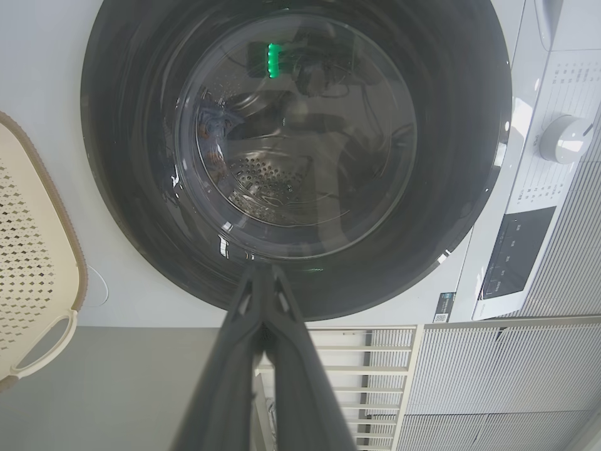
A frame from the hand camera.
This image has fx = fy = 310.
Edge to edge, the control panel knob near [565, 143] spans 0.054 m.
